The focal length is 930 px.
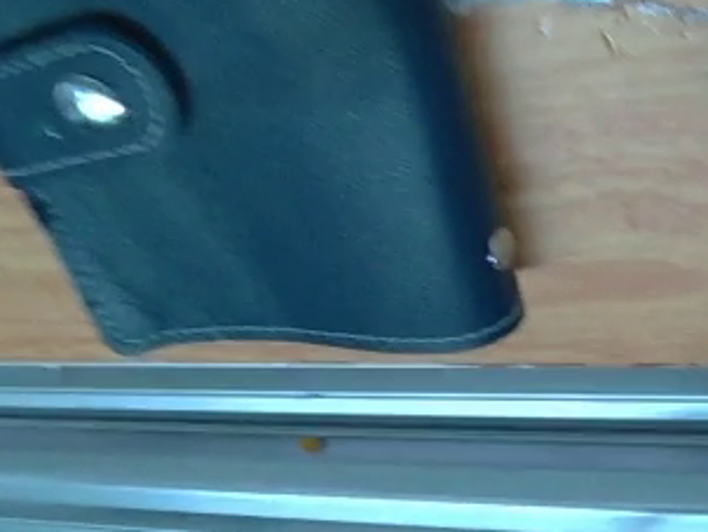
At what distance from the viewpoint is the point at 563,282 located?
0.158 meters

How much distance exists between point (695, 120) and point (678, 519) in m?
0.091

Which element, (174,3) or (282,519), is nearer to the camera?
(174,3)

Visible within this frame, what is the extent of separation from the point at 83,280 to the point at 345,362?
0.057 meters

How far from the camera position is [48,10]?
134mm

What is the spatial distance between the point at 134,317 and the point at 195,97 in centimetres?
5.2

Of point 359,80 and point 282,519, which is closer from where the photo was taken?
point 359,80

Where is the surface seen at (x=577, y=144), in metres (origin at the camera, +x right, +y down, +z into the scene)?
(0.035, -0.019, 0.141)

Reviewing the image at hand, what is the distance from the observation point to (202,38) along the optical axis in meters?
0.129

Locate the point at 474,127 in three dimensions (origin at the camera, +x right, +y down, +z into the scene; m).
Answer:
(0.018, -0.020, 0.135)

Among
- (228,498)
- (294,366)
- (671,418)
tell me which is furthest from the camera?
(228,498)

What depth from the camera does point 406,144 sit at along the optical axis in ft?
0.427

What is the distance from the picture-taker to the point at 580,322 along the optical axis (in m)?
0.162

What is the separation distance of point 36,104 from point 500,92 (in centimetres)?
7.0

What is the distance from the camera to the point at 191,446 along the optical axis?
231 millimetres

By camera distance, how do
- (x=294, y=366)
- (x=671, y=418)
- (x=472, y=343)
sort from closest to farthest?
1. (x=472, y=343)
2. (x=671, y=418)
3. (x=294, y=366)

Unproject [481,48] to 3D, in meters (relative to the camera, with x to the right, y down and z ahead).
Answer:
(0.019, -0.032, 0.136)

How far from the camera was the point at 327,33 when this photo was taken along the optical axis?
0.123m

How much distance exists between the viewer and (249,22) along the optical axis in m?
0.125

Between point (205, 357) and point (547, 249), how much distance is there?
8.2 cm

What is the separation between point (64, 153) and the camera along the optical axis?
0.147 meters

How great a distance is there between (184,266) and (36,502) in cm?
12.9
